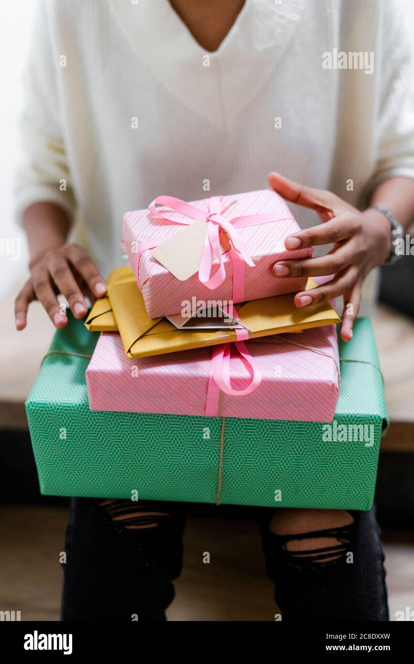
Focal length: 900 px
Lengthwise, the green patterned gift box at (207, 442) comes in at around 35.2 centimetres.
From the stack of wrapped gifts at (209, 373) to the green patterned gift box at (207, 442) it is 8.8 centimetres.
The stack of wrapped gifts is roughly 33.6 centimetres across.
The estimated depth of the wristwatch from the camera is 104.3 centimetres.
